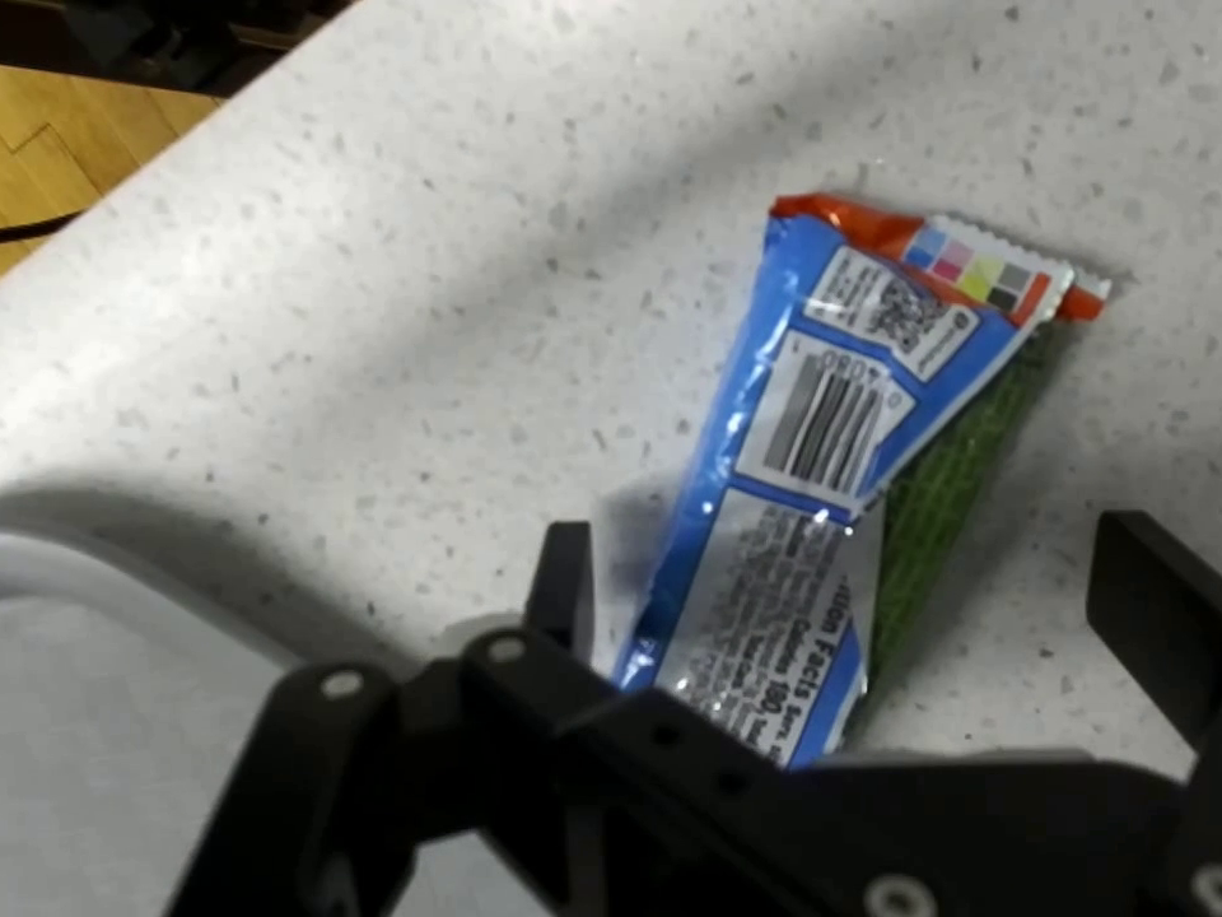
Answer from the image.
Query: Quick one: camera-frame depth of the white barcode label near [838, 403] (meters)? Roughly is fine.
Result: 0.14 meters
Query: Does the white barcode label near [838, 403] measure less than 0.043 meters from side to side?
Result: Yes
